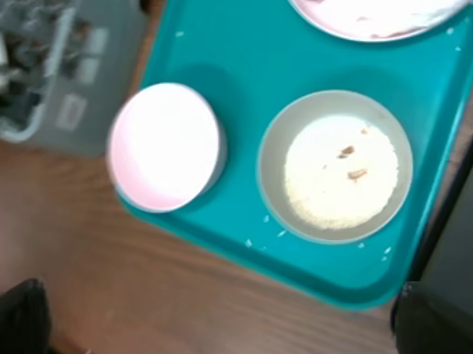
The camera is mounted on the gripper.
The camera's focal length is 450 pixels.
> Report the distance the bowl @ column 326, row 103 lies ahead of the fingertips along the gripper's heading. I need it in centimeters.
around 28.5cm
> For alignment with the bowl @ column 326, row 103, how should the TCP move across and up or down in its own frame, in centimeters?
right 8.8cm; down 5.5cm
